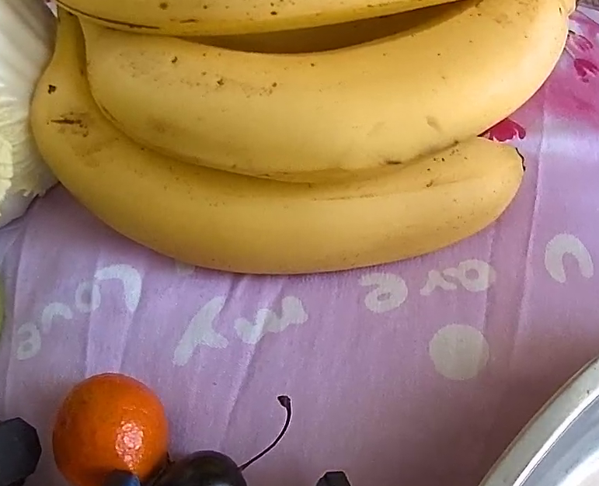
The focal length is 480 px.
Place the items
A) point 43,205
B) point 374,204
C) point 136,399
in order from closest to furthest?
point 136,399
point 374,204
point 43,205

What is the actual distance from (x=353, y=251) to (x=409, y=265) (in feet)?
0.070

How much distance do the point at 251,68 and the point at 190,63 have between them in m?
0.016

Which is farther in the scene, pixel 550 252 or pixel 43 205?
pixel 43 205

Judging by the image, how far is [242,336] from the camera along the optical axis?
0.145m

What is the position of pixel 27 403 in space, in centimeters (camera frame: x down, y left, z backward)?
(5.2, 9.3, -13.7)

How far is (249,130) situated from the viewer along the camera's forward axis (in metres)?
0.118

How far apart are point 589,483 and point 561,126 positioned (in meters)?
0.140

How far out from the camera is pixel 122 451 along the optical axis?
10.9 centimetres

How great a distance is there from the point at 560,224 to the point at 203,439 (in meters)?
0.145

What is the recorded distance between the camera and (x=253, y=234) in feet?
0.464

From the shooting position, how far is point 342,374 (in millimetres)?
137

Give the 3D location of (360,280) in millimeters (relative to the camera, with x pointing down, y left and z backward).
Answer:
(12, -20, -153)

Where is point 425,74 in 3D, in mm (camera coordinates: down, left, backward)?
(-45, -34, -118)

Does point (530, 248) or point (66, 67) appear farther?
point (530, 248)

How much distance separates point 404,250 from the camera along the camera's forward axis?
15.0 cm

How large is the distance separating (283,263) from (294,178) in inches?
1.17

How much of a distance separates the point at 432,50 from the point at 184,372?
0.120 meters

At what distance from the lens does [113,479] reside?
0.093 m

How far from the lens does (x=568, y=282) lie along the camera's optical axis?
14.7 centimetres

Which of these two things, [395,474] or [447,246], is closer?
[395,474]

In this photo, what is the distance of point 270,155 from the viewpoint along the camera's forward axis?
12.1cm

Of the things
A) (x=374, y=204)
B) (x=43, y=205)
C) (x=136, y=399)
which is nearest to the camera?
(x=136, y=399)
